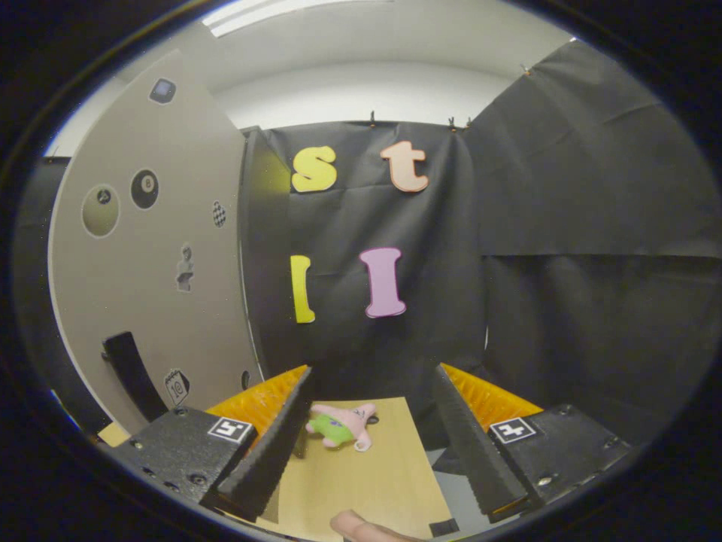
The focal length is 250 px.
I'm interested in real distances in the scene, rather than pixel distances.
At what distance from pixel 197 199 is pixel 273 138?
869mm

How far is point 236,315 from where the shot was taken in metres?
0.397

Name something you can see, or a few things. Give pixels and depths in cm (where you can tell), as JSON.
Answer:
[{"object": "black cloth wall", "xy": [559, 263], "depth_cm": 54.7}, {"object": "grey shoe cabinet door", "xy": [145, 256]}, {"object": "dark handle", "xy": [130, 373]}]

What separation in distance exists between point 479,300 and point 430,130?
90.8 cm

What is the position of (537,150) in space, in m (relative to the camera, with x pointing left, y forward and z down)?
(-0.537, 0.526, -0.441)

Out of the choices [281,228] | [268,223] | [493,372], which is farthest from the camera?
[493,372]

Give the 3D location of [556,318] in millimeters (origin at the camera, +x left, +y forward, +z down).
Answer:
(-590, 560, 156)

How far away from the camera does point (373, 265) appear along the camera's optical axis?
94.7 centimetres

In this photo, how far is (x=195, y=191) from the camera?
286 millimetres

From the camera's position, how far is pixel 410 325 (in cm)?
96.1

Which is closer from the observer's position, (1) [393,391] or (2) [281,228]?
(2) [281,228]

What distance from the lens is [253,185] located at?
0.425 meters

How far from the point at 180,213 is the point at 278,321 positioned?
393 millimetres

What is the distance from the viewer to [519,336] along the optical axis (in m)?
0.730

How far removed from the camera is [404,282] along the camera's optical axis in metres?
0.952

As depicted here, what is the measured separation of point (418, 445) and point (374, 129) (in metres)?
1.381

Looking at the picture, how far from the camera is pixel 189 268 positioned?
0.939 feet

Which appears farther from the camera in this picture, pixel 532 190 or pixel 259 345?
pixel 532 190
